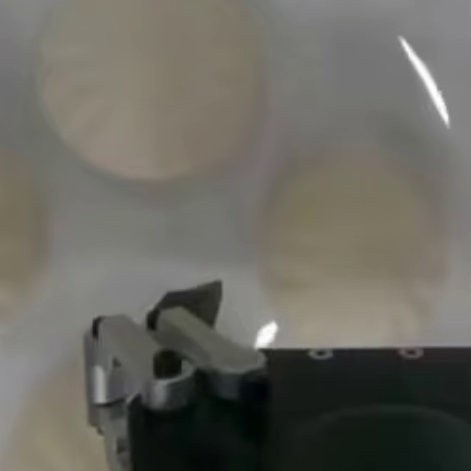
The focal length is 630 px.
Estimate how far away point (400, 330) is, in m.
0.269
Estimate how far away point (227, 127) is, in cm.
24.5
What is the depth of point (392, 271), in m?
0.267
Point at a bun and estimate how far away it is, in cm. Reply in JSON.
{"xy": [352, 227], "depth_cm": 26.2}
